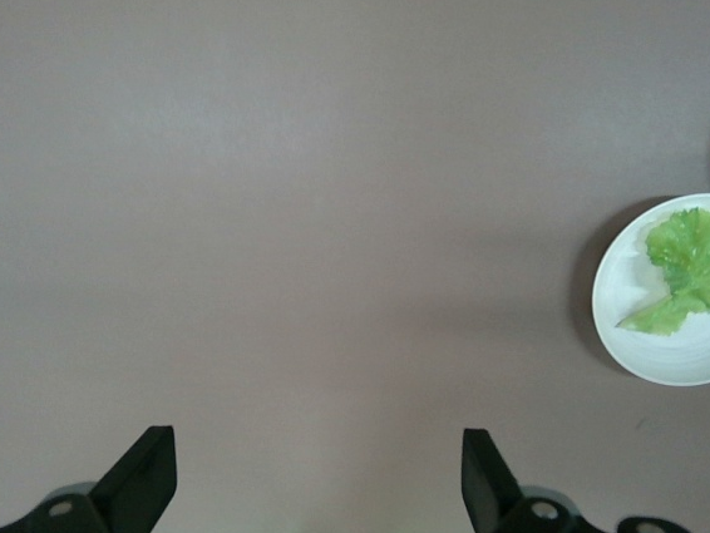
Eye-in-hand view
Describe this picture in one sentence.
A white dish holding a green leaf sits at the right edge of a plain greyish surface, with two black gripper fingers showing at the bottom.
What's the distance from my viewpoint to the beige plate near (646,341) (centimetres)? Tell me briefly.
58.5 centimeters from the camera.
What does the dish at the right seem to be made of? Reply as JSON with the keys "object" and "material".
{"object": "dish", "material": "ceramic or plastic"}
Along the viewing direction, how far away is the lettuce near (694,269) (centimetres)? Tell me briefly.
Somewhere near 55.5 centimeters.
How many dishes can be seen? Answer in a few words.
One dish
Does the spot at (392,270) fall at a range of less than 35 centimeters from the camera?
no
